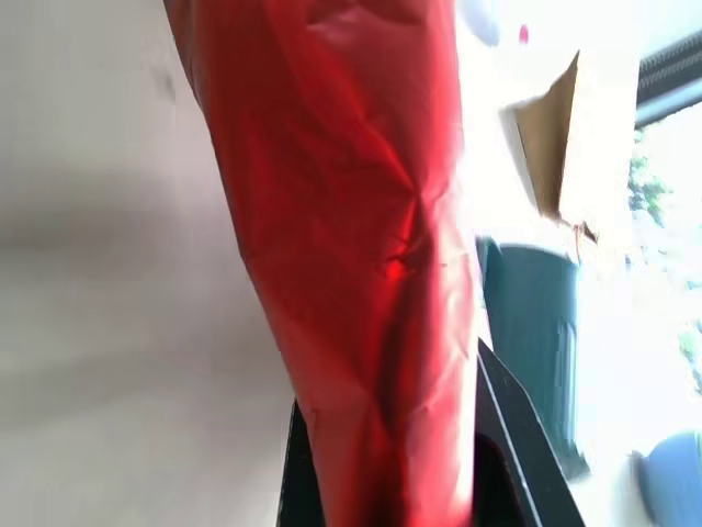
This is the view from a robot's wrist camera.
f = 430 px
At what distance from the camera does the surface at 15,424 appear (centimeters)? 8.8 cm
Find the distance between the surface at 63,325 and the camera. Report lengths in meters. 0.098 m
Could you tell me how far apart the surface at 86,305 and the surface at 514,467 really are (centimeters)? 9.7 cm
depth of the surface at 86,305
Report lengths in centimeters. 10.2 cm
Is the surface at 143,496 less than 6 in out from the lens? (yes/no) yes
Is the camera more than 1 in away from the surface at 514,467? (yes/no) yes
